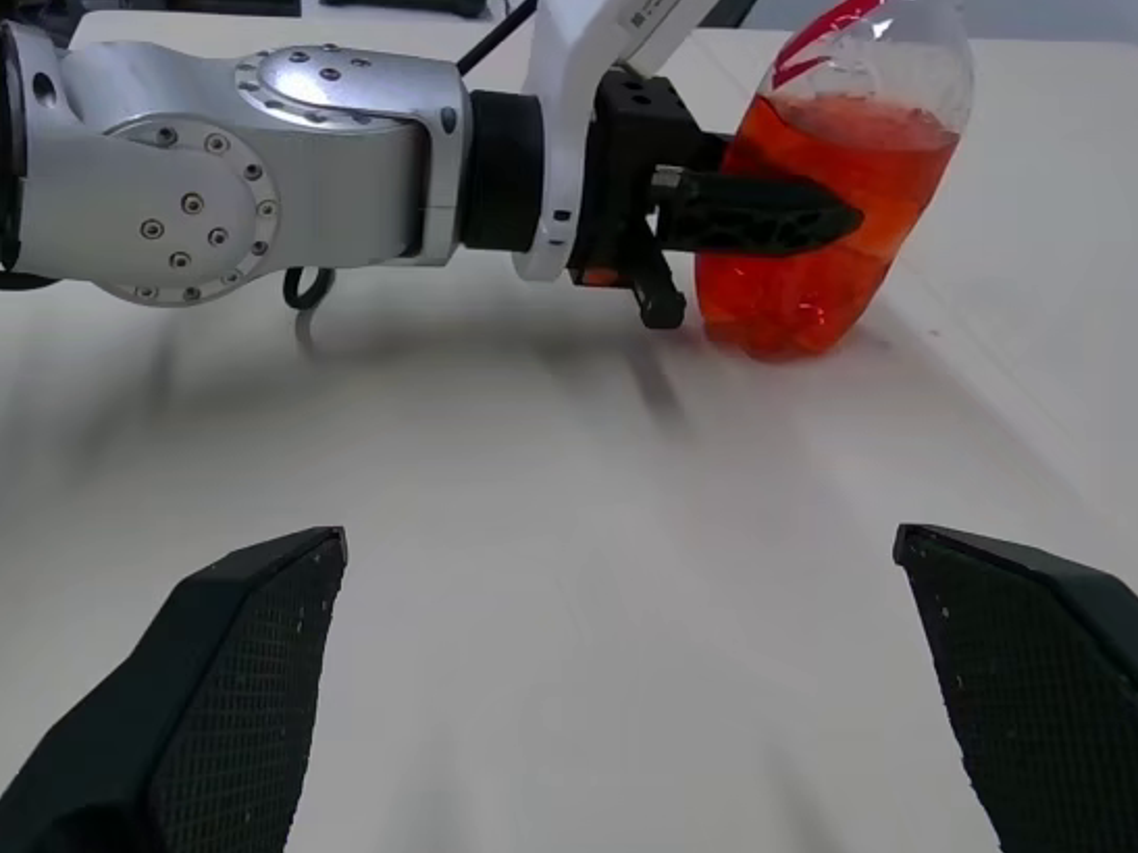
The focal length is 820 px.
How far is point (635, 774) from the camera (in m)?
0.206
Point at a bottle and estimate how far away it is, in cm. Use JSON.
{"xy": [833, 186], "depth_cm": 27.9}
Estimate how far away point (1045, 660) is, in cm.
7.5
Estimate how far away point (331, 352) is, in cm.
30.4
